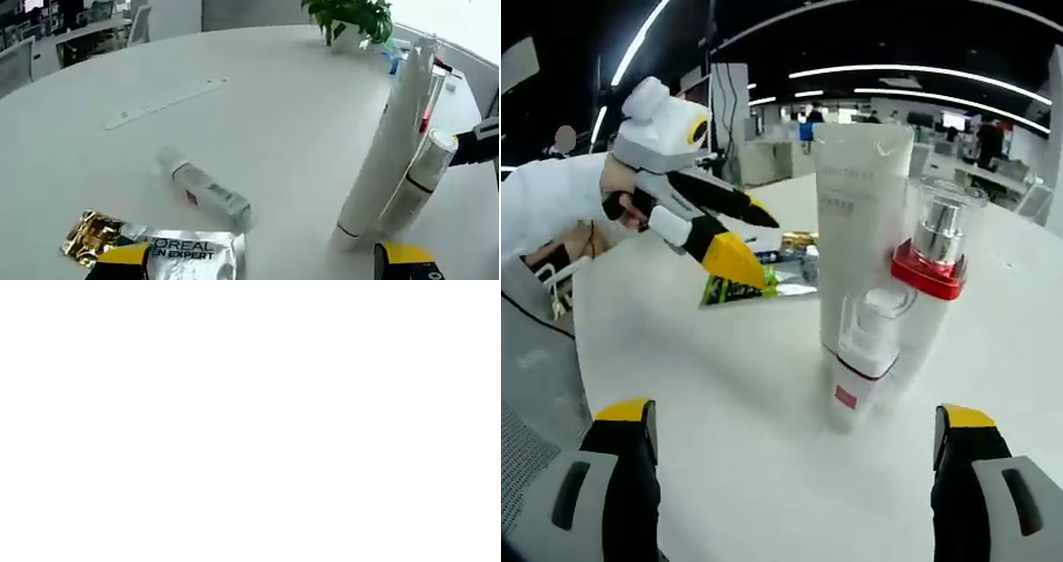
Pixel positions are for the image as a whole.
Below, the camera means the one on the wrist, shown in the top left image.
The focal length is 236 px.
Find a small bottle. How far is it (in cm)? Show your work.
Pixel: (204, 190)
Edge pixels: (194, 204), (213, 178)
Size in the image = √((213 − 194)² + (204 − 178)²) = 32 px
Actual size ≈ 3.1 cm
Distance = focal length × actual size ÷ size in the image = 236 × 3.1 ÷ 32 = 22.9 cm
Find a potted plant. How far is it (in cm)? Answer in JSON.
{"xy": [350, 9], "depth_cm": 71.4}
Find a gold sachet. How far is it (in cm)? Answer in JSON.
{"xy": [95, 234], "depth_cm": 17.7}
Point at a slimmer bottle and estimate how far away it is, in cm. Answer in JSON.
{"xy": [418, 179], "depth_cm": 15.3}
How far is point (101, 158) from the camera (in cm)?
26.8
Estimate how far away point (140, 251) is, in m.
0.09
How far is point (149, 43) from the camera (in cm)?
80.3
